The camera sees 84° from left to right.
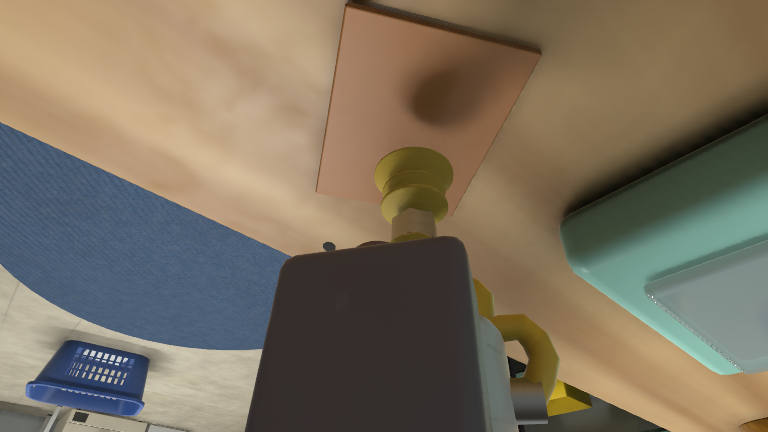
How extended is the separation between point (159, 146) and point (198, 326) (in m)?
2.314

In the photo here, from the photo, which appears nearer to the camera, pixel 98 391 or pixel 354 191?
pixel 354 191

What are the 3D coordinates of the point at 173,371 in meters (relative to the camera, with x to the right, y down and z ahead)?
(-1.366, 1.009, 2.762)

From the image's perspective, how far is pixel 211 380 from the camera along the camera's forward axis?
287.4 centimetres

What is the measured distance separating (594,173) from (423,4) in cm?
9.6

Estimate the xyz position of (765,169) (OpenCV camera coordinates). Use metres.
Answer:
(0.119, -0.014, 0.132)

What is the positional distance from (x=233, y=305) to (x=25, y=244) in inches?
33.10

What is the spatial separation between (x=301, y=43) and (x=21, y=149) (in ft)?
5.201

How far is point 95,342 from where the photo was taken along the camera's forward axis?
7.975ft

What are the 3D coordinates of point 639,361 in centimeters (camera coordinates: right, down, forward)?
(18.6, 10.6, 31.0)

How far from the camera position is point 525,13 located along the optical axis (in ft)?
0.396

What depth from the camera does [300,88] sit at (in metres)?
0.142

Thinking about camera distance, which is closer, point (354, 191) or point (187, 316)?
point (354, 191)

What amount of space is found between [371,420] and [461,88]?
0.111 m

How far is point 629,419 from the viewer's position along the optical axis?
2.101m

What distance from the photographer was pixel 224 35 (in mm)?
129

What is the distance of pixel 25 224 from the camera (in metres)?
1.581

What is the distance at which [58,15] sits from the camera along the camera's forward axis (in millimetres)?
126

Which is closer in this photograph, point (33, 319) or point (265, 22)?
point (265, 22)

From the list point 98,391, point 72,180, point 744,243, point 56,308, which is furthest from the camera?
point 98,391

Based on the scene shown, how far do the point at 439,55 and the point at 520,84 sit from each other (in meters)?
0.028

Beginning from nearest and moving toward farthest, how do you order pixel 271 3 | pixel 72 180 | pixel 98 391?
pixel 271 3 < pixel 72 180 < pixel 98 391

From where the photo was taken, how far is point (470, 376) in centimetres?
5.3
